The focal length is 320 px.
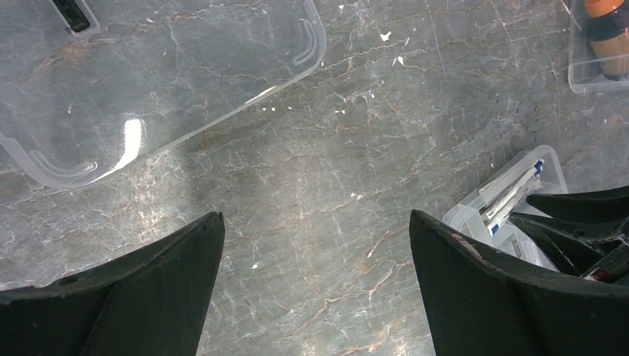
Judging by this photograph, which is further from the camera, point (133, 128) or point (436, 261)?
point (133, 128)

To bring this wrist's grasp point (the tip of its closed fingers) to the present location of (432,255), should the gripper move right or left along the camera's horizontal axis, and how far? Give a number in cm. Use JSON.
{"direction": "right", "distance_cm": 4.4}

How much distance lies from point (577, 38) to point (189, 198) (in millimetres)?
436

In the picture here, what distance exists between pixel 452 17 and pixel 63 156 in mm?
336

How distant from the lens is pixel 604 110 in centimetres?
39.6

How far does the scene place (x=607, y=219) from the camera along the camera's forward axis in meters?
0.274

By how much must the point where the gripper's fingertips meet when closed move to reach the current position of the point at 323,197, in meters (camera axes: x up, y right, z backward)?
(0.002, 0.006, -0.135)

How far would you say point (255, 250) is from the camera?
27.1cm

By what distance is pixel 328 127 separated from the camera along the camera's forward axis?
274 millimetres

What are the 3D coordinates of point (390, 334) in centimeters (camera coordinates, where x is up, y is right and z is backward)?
(-16.6, 7.5, -33.9)

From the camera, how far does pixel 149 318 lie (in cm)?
8.3

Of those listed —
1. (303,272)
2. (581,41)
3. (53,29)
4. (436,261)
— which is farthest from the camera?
(581,41)

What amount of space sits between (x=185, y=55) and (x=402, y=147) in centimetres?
19.8

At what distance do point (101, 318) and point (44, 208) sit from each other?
206 millimetres

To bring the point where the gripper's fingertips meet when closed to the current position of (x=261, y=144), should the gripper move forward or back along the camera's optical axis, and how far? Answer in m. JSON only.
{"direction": "forward", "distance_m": 0.108}

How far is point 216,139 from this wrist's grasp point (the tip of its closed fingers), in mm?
132

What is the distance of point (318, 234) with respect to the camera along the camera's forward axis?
289mm

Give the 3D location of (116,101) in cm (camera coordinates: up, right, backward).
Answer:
(5.3, -13.9, -21.8)

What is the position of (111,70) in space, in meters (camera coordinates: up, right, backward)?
(0.073, -0.140, -0.214)

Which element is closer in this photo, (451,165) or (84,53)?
(84,53)

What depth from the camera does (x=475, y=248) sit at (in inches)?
3.87

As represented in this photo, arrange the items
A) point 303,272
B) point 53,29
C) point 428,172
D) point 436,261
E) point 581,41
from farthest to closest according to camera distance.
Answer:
point 581,41 → point 428,172 → point 303,272 → point 53,29 → point 436,261

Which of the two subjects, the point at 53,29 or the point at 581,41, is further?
the point at 581,41

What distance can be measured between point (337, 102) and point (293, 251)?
135 mm

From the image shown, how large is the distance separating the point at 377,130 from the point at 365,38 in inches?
3.12

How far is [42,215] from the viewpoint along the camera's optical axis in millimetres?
215

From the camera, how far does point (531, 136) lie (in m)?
0.360
